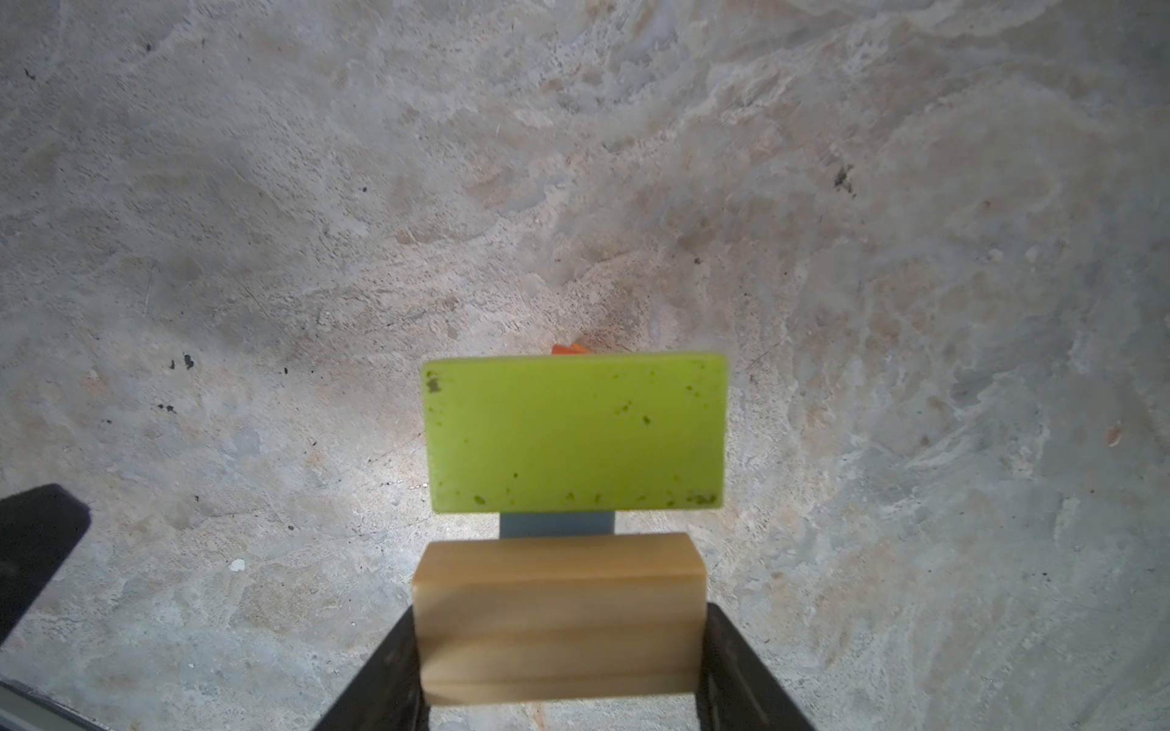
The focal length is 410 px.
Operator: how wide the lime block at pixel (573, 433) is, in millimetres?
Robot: 29 millimetres
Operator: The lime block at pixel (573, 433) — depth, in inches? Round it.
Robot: 3 inches
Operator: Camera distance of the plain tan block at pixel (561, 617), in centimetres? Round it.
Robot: 8 centimetres
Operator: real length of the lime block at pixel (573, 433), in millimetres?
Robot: 59 millimetres
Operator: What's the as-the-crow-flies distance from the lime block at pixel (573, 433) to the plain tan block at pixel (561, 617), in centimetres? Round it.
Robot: 3 centimetres
